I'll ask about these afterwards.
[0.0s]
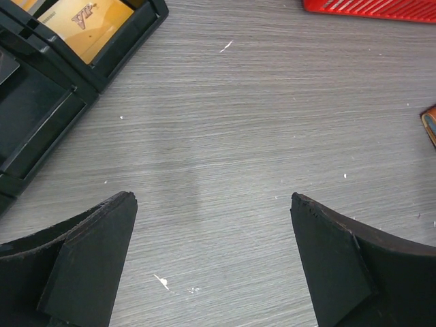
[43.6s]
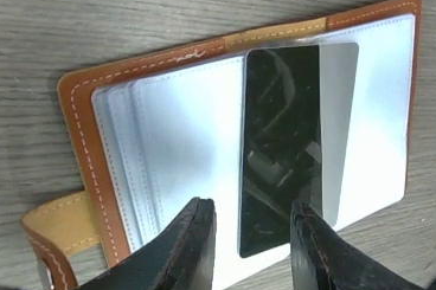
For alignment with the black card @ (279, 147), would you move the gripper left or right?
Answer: right
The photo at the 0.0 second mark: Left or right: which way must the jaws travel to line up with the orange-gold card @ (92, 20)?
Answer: left
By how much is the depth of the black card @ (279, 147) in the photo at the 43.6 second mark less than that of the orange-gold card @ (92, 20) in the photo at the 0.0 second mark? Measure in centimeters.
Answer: 10.6cm
